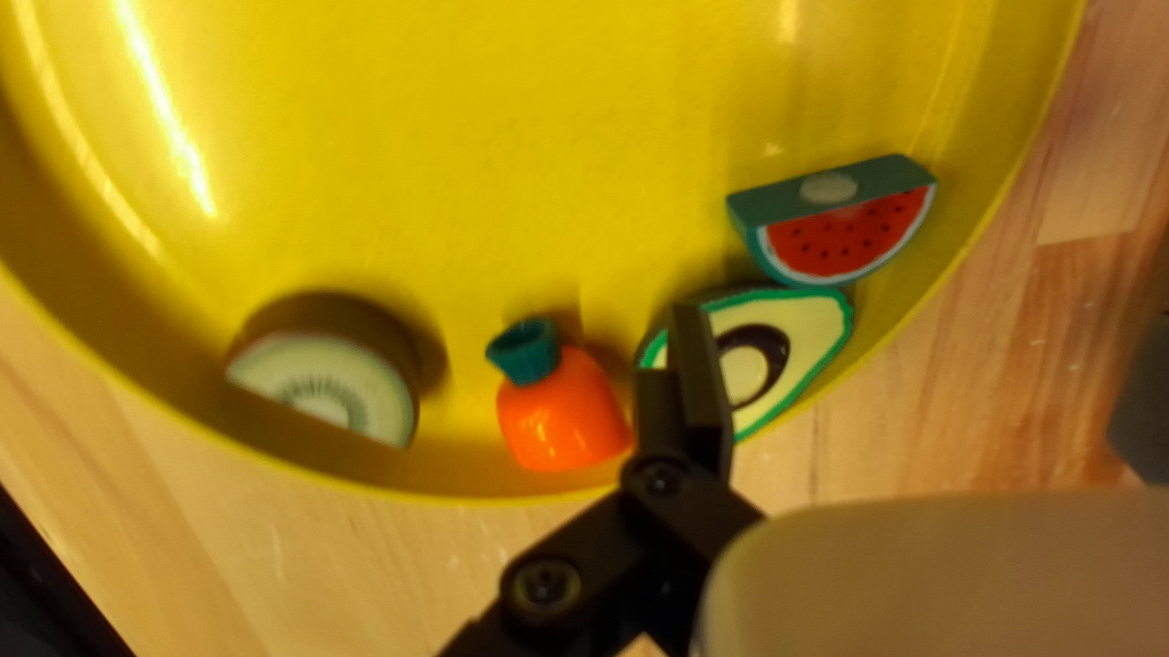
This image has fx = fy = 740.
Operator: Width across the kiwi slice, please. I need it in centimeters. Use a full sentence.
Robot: The physical width of the kiwi slice comes out to 4.5cm.
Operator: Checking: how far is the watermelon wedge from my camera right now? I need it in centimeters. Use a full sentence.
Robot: The z-distance from the camera to the watermelon wedge is 19.3cm.
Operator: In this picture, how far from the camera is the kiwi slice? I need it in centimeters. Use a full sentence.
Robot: Seen from the camera, the kiwi slice lies at a depth of 18.9cm.
